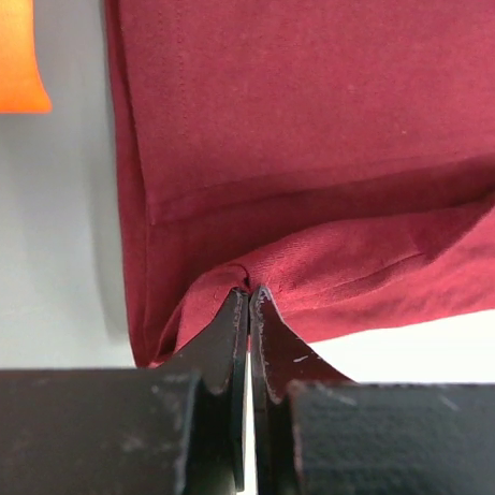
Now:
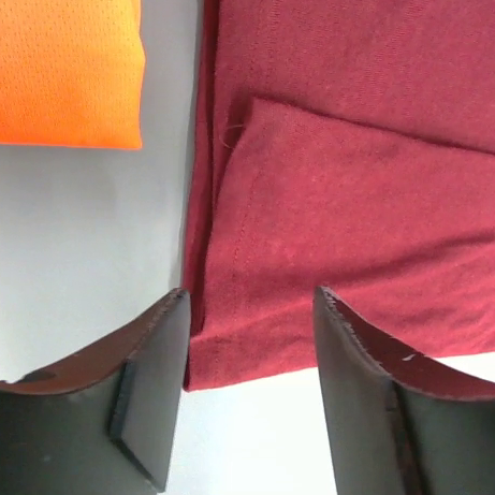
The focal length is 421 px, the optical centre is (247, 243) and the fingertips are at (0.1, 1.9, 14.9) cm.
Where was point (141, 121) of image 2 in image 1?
[42, 76]
